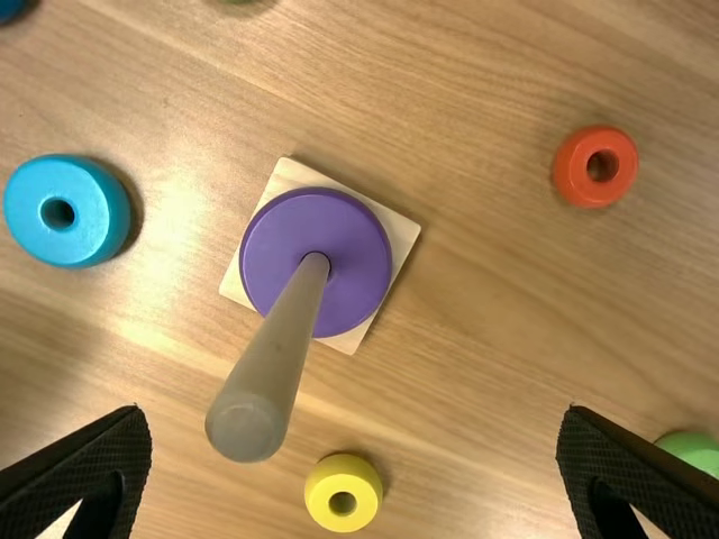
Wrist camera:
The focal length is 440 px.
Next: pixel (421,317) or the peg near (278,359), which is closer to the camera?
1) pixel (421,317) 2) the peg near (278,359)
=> 2)
